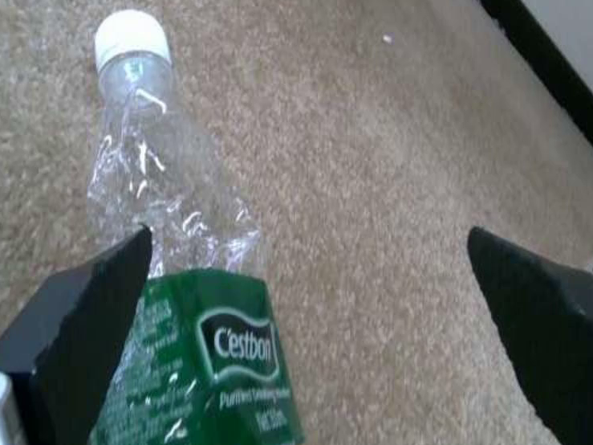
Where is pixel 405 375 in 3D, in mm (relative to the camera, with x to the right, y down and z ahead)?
(63, 67, 226)

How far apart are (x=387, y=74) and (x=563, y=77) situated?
2.257ft

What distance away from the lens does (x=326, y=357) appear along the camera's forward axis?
7.79 inches

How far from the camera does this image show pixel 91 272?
90mm

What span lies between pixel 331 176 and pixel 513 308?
0.171 meters

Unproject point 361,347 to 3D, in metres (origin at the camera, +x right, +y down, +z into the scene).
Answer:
(0.035, 0.052, 0.215)

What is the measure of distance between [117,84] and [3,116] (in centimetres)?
4.8

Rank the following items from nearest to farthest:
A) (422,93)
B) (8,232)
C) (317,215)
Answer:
(8,232)
(317,215)
(422,93)

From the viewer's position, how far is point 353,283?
0.234 meters

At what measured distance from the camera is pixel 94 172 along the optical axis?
169mm

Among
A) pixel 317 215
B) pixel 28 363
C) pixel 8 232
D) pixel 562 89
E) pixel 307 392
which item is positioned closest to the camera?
pixel 28 363

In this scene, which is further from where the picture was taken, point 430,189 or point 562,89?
point 562,89

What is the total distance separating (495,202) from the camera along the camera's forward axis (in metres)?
0.415

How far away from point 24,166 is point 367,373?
0.577 ft

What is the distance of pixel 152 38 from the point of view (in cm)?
19.6

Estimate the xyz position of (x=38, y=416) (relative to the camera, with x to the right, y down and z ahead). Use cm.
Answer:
(-4.8, 2.7, 6.9)

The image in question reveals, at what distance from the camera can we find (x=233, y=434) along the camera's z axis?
0.113 m

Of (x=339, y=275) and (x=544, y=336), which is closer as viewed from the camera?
(x=544, y=336)

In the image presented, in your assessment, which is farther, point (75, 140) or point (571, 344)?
point (75, 140)

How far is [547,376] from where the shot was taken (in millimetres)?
92

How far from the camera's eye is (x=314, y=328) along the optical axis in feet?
0.662

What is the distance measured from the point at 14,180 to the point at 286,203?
0.132m

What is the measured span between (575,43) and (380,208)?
2.688 feet
